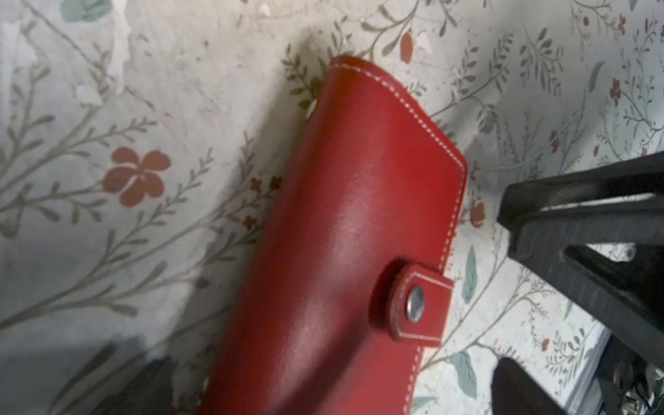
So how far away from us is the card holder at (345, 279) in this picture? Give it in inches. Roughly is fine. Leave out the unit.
4

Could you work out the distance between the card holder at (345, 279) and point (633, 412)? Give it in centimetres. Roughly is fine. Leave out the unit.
30

